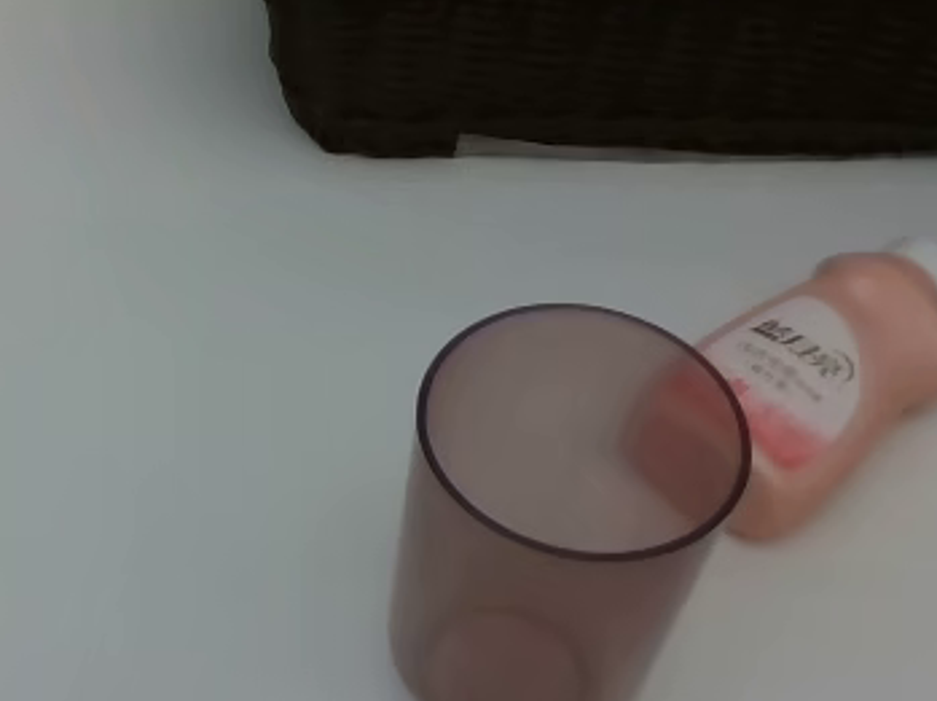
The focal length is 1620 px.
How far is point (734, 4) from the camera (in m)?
0.466
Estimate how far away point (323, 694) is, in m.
0.402
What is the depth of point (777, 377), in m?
0.422
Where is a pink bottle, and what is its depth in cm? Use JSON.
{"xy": [825, 382], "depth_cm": 42.2}
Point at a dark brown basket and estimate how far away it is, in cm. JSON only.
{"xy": [645, 38], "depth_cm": 47.9}
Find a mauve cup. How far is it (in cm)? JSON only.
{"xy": [567, 522], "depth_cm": 38.3}
